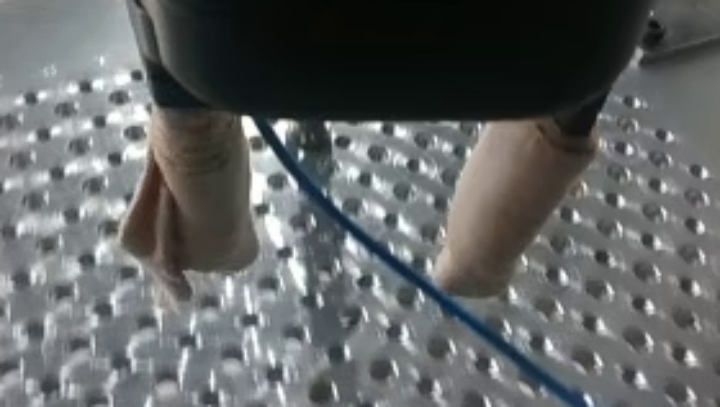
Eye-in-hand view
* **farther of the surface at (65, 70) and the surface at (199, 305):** surface at (65, 70)
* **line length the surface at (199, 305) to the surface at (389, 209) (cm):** 7.5
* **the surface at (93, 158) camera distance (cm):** 27.1
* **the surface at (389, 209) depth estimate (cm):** 27.3
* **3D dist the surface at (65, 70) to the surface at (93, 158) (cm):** 4.8
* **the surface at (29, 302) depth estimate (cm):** 23.2
